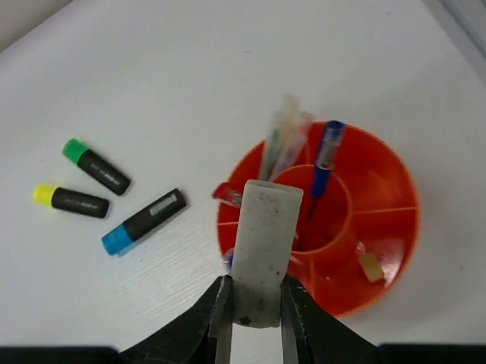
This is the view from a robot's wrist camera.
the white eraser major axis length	55 mm
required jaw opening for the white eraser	20 mm
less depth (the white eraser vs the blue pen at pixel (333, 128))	the white eraser
